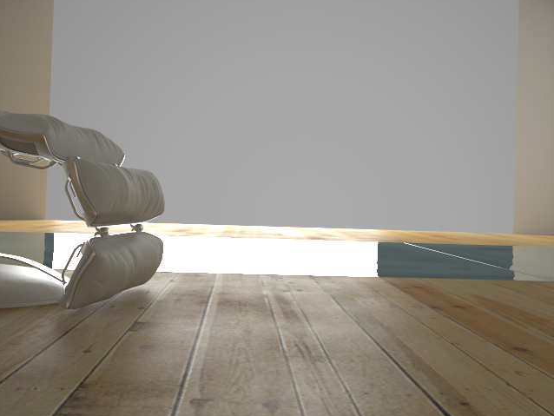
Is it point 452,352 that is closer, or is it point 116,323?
point 452,352

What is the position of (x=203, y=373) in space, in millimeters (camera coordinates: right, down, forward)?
(-96, 217, 1025)

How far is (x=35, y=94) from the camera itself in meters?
7.40

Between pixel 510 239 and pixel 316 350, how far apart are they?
5200mm

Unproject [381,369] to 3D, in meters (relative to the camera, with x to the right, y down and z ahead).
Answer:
(0.15, 0.22, 1.07)

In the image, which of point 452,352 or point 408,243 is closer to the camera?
point 452,352

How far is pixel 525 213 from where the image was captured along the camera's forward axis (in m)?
7.59

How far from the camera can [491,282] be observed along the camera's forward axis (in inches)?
94.2

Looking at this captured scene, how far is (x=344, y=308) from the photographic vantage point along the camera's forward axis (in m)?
1.69

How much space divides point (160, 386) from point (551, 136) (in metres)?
7.31

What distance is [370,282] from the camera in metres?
2.28

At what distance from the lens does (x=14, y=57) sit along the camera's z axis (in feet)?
24.2

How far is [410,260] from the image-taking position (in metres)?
3.25

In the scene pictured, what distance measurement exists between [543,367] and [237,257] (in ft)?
6.96

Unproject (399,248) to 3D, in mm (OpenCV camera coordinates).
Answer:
(665, 222, 4180)

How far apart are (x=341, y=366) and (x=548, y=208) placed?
7.03m

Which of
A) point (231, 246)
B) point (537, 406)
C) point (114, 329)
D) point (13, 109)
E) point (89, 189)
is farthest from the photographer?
point (13, 109)

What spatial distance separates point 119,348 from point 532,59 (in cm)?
720

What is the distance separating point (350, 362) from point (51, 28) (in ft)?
22.8

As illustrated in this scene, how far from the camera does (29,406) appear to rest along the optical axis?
84 cm

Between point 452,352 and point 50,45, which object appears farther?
point 50,45

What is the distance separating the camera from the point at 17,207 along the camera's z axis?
740 cm

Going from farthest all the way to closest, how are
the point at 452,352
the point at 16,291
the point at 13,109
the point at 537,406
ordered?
the point at 13,109
the point at 16,291
the point at 452,352
the point at 537,406
